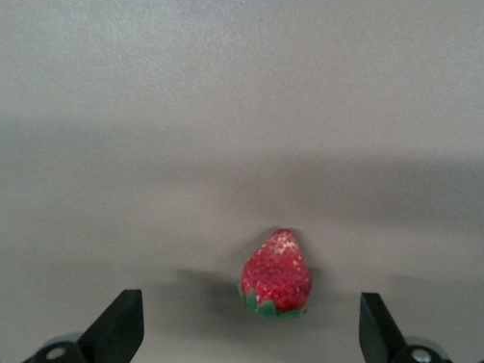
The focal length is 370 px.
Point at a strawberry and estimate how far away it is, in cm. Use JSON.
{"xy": [275, 278], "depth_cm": 15.1}
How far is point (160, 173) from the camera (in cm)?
17.1
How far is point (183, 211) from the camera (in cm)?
17.3
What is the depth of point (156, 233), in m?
0.175
